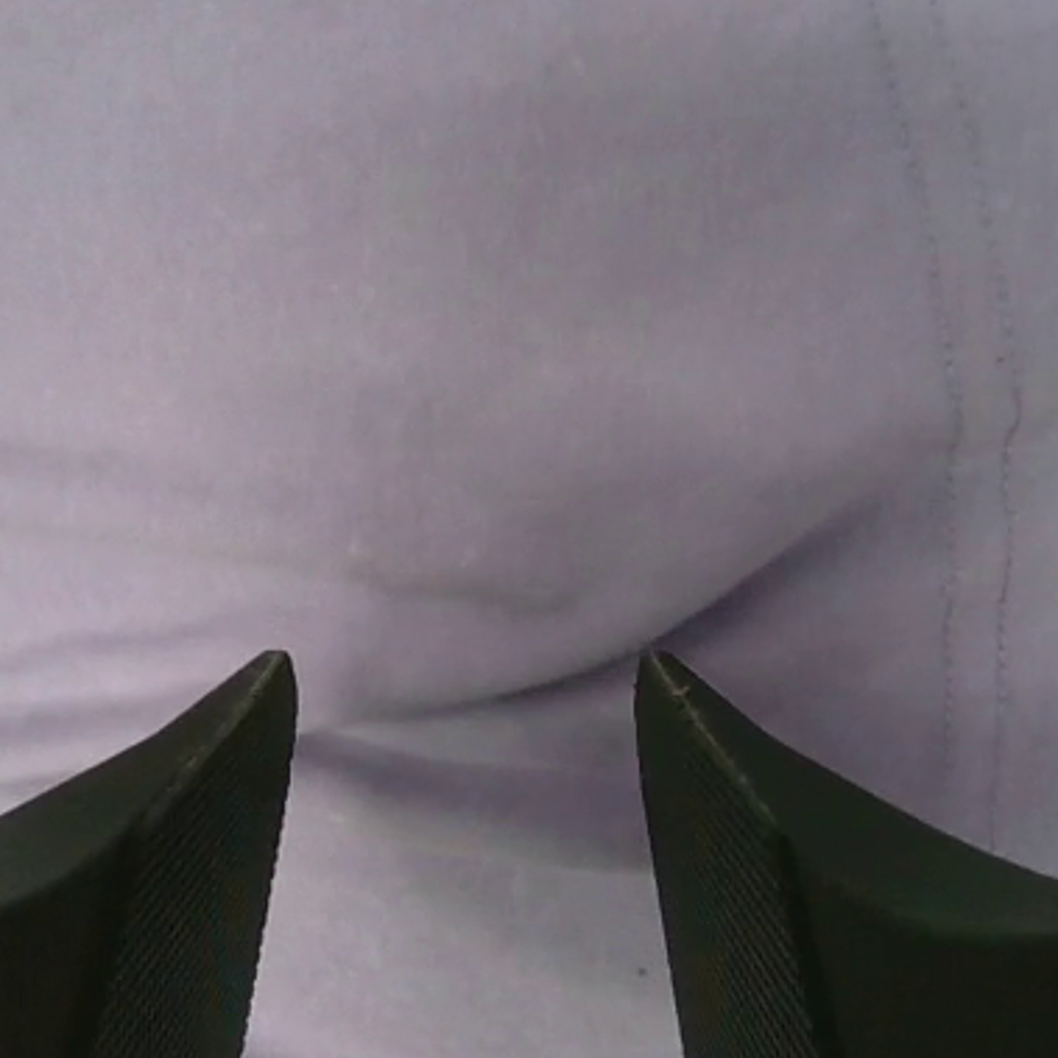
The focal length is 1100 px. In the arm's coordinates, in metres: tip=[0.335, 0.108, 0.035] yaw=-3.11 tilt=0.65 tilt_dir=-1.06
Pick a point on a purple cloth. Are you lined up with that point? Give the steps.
Purple cloth: at (462, 277)
Spot straight below the gripper: (515, 613)
Offset right in the image: about -0.008 m
Offset up in the image: about 0.051 m
Image right, in the arm's axes = (cos(yaw), sin(yaw)) = (cos(-3.11), sin(-3.11)) = (-1.000, -0.032)
Image up, in the arm's axes = (-sin(yaw), cos(yaw)) = (0.032, -1.000)
Move = offset right * image right + offset up * image up = -0.008 * (-1.000, -0.032) + 0.051 * (0.032, -1.000) = (0.010, -0.051) m
New position = tip + move = (0.335, 0.108) + (0.010, -0.051) = (0.345, 0.057) m
Distance to move = sqrt(0.010^2 + (-0.051)^2) = 0.052 m
Lined up (within 0.02 m)? 0.052 >= 0.02, so no
